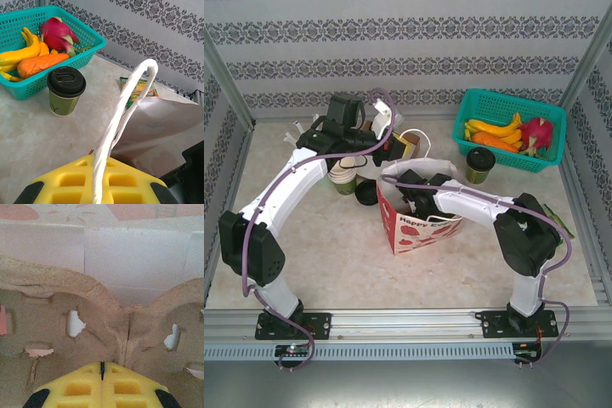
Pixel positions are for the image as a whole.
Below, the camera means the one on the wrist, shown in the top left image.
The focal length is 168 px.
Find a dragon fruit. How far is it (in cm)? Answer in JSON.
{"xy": [58, 34], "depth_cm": 52.4}
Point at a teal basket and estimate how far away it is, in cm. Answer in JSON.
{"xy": [5, 30], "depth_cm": 50.2}
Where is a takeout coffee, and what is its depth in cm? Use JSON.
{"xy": [65, 91], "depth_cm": 35.5}
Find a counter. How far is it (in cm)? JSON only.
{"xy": [14, 128], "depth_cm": 39.7}
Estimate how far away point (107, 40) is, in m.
0.69
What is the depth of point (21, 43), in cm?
56.4
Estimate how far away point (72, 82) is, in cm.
36.8
